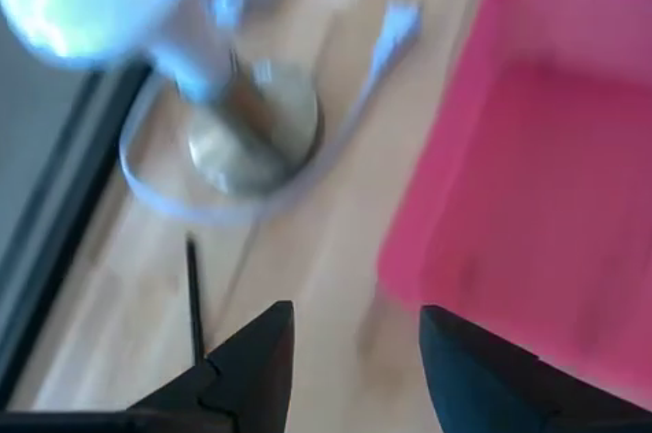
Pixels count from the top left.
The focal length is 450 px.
If the white ball-topped lamp located at (85, 29) were pushed to the left in the image, would it end up nearer the photo's centre?
no
Suppose someone pokes the white ball-topped lamp located at (85, 29) so it slides right in the picture; does it go toward the centre or away from the centre of the frame?
toward the centre
